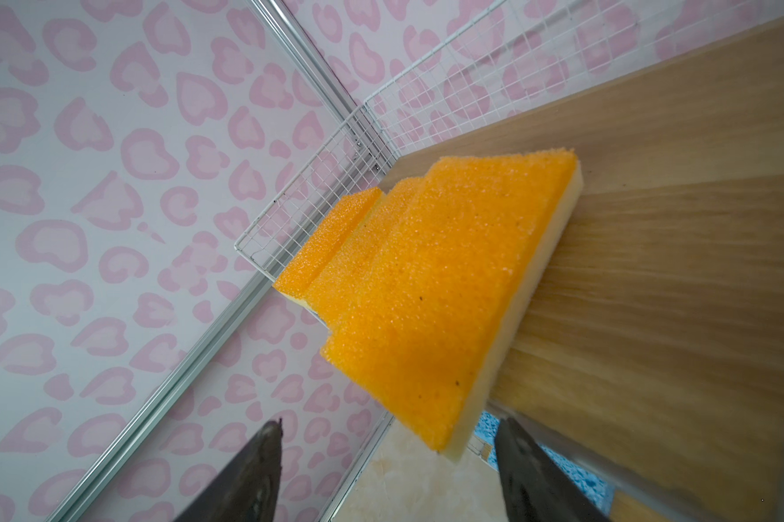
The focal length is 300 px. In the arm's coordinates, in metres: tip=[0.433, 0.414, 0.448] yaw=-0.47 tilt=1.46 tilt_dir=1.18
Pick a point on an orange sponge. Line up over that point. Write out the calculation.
Orange sponge: at (346, 214)
Where the gripper would land: (425, 465)
Gap right in the image ≈ -0.038 m
Gap up in the image ≈ 0.197 m
Image right, in the arm's axes = (cos(yaw), sin(yaw)) = (cos(-0.47), sin(-0.47)) = (0.892, -0.453)
Image up, in the arm's axes = (-sin(yaw), cos(yaw)) = (0.453, 0.892)
Move = gap right × image right + gap up × image up = -0.038 × (0.892, -0.453) + 0.197 × (0.453, 0.892) = (0.055, 0.193) m
Target = tip + move = (0.433, 0.414) + (0.055, 0.193) = (0.488, 0.607) m
Length of the move = √(0.055² + 0.193²) = 0.201 m
Already lined up (within 0.02 m)? 0.201 ≥ 0.02, so no
